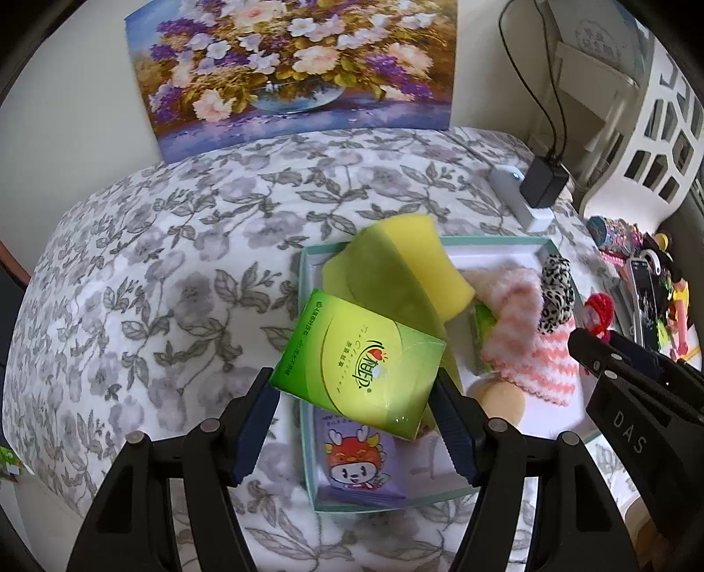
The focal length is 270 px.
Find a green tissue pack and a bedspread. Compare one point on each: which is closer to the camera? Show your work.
Green tissue pack: at (357, 364), depth ≈ 10.5 cm
Bedspread: at (159, 298), depth ≈ 27.0 cm
Compare the depths: 10.5 < 27.0
Closer to the camera: green tissue pack
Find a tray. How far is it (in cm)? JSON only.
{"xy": [434, 481], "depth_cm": 17.8}
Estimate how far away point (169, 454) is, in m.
0.06
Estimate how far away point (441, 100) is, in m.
0.37
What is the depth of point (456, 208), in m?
0.32
